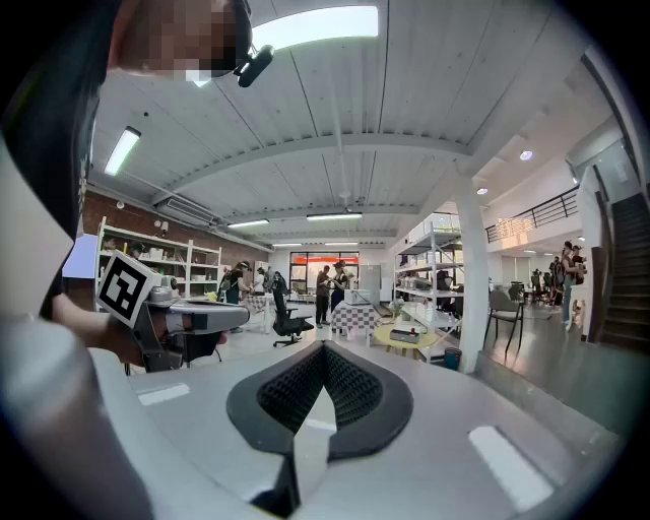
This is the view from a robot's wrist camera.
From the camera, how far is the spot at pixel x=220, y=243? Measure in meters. Somewhere near 4.545m.
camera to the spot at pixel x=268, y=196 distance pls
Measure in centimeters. Around 294.9cm.
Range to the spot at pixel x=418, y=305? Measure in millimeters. Approximately 3097mm.
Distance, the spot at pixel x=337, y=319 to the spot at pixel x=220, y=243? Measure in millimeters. Somewhere around 4531mm.
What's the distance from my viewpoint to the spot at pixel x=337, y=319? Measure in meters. Approximately 2.382m.
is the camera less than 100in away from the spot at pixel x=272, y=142 yes
